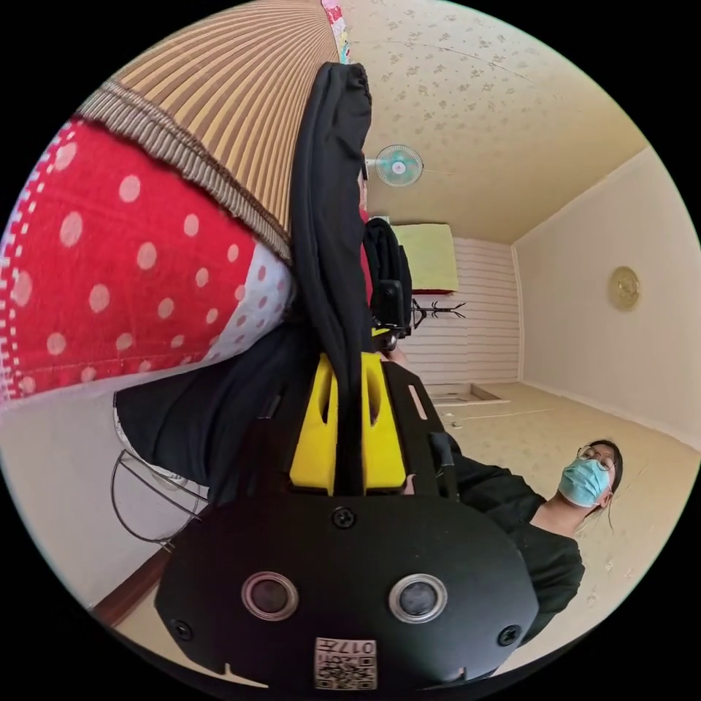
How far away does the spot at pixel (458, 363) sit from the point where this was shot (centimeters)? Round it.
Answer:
Approx. 287 cm.
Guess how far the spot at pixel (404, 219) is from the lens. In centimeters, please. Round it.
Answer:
Approx. 231 cm.
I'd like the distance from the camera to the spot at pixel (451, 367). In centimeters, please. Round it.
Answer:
Approx. 289 cm.
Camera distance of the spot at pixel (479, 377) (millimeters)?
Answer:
Approx. 2861 mm.
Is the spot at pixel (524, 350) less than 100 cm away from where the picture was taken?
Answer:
No.
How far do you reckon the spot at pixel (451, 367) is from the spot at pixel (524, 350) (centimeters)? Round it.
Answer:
Approx. 141 cm.
